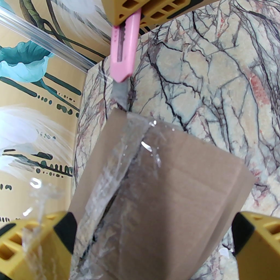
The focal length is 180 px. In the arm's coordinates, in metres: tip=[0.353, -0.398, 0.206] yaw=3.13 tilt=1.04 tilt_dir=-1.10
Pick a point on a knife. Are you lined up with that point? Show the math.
Knife: pixel (124, 55)
Where the gripper would land, going straight down: (228, 205)
Gap right in the picture ≈ -0.009 m
Gap up in the picture ≈ 0.114 m
Picture right, in the arm's axes = (cos(yaw), sin(yaw)) = (cos(3.13), sin(3.13)) = (-1.000, 0.012)
Picture up, in the arm's axes = (-sin(yaw), cos(yaw)) = (-0.012, -1.000)
Move = gap right × picture right + gap up × picture up = -0.009 × (-1.000, 0.012) + 0.114 × (-0.012, -1.000) = (0.008, -0.114) m
Goal = tip + move = (0.353, -0.398) + (0.008, -0.114) = (0.361, -0.512) m
Distance to move = √(0.008² + (-0.114)²) = 0.114 m
Lined up (within 0.02 m)? 0.114 ≥ 0.02, so no
